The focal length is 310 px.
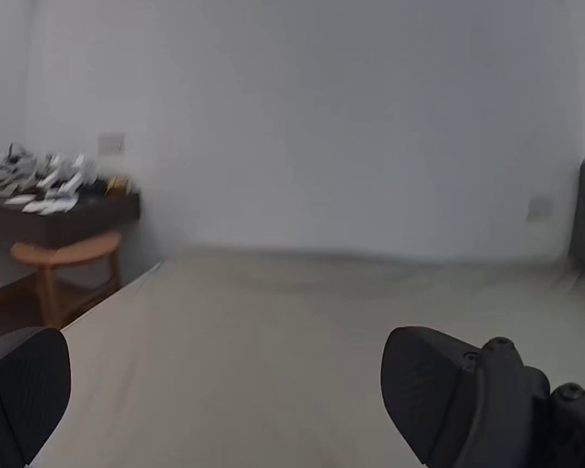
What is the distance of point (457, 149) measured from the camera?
123.2 centimetres

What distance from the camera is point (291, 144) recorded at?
1.293 metres

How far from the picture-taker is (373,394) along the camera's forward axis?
24.15 inches

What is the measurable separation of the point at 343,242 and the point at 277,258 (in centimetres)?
30.7

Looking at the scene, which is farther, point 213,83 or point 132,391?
point 213,83

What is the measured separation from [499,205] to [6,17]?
2.953m

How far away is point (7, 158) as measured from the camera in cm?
115.4

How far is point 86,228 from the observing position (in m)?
1.053

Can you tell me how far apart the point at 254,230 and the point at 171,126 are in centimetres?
63.5

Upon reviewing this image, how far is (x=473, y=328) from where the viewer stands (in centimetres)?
83.3

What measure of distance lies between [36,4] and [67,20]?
0.421 meters

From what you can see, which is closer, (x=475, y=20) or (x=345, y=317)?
(x=345, y=317)

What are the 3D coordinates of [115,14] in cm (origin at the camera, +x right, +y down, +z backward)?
(-90.0, -115.8, -115.3)

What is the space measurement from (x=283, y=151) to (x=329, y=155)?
0.199m

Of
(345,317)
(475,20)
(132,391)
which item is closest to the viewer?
(132,391)

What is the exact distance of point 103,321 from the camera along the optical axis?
0.748 metres

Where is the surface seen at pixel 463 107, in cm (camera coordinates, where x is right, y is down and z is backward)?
(78.0, -51.1, -117.8)

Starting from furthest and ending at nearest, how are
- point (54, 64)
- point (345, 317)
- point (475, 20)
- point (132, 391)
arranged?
point (54, 64), point (475, 20), point (345, 317), point (132, 391)

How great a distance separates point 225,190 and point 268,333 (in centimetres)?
77.0

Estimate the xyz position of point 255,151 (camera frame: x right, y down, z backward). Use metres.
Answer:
(-0.156, -0.362, -1.315)

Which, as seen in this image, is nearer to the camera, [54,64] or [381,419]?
[381,419]

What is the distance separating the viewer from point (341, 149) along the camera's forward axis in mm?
1281

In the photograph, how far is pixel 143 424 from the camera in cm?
46.4
